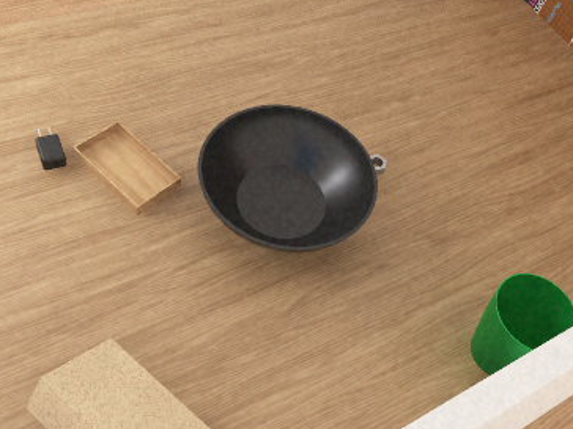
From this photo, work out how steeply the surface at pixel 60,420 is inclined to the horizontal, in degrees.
~60 deg
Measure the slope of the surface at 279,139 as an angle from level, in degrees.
~47 deg
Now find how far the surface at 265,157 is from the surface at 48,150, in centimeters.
~27.2 cm
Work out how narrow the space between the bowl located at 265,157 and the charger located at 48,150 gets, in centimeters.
~16.9 cm
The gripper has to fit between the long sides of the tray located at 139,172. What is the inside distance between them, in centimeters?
~6.6 cm
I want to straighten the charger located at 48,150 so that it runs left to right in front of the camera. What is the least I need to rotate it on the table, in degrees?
~66 deg
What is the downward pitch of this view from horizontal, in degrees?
~55 deg
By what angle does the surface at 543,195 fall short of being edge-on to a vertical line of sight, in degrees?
~90 deg
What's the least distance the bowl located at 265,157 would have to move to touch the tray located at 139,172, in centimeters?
~3.9 cm
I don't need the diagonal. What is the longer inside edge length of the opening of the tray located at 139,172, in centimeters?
~11.8 cm
